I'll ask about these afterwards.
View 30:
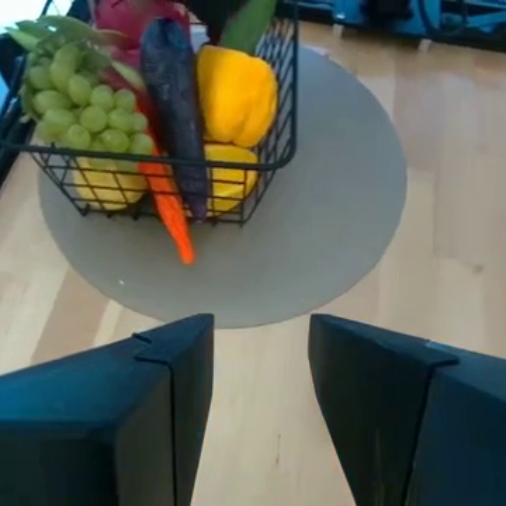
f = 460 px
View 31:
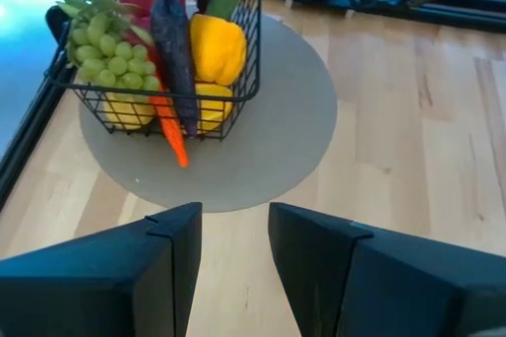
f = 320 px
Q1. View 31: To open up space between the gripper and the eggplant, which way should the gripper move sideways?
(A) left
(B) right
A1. (B)

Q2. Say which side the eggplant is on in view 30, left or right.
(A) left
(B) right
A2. (A)

